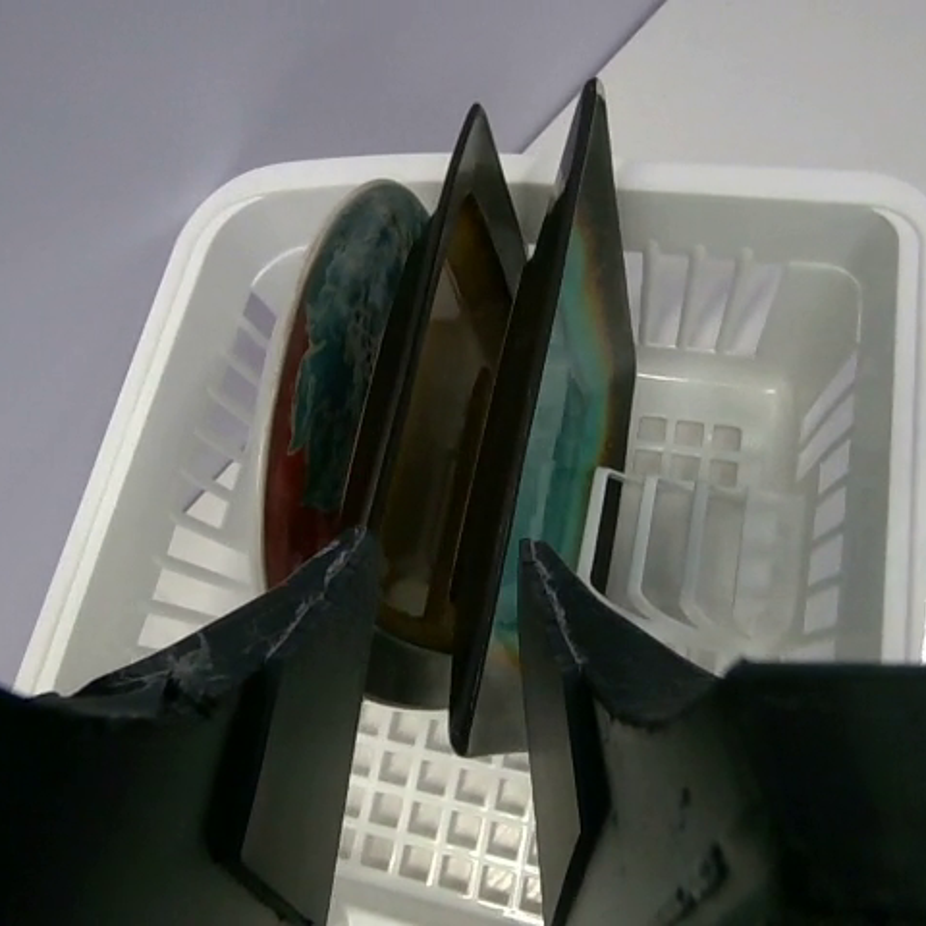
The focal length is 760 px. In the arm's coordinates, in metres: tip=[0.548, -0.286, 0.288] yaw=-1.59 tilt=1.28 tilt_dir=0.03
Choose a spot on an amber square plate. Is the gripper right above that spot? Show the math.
Amber square plate: pixel (444, 369)
Going straight down, the gripper lands at: (480, 602)
Error right in the picture ≈ -0.019 m
Error up in the picture ≈ 0.088 m
Picture right, in the arm's axes = (cos(yaw), sin(yaw)) = (cos(-1.59), sin(-1.59)) = (-0.019, -1.000)
Picture up, in the arm's axes = (-sin(yaw), cos(yaw)) = (1.000, -0.019)
Move = error right × picture right + error up × picture up = -0.019 × (-0.019, -1.000) + 0.088 × (1.000, -0.019) = (0.088, 0.017) m
Goal = tip + move = (0.548, -0.286) + (0.088, 0.017) = (0.636, -0.269) m
Distance to move = √(0.088² + 0.017²) = 0.090 m
Lined up (within 0.02 m)? 0.090 ≥ 0.02, so no
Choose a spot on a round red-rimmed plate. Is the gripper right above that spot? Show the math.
Round red-rimmed plate: pixel (326, 386)
Going straight down, the gripper lands at: (480, 602)
Error right in the picture ≈ -0.053 m
Error up in the picture ≈ 0.076 m
Picture right, in the arm's axes = (cos(yaw), sin(yaw)) = (cos(-1.59), sin(-1.59)) = (-0.019, -1.000)
Picture up, in the arm's axes = (-sin(yaw), cos(yaw)) = (1.000, -0.019)
Move = error right × picture right + error up × picture up = -0.053 × (-0.019, -1.000) + 0.076 × (1.000, -0.019) = (0.077, 0.052) m
Goal = tip + move = (0.548, -0.286) + (0.077, 0.052) = (0.625, -0.234) m
Distance to move = √(0.077² + 0.052²) = 0.093 m
Lined up (within 0.02 m)? 0.093 ≥ 0.02, so no
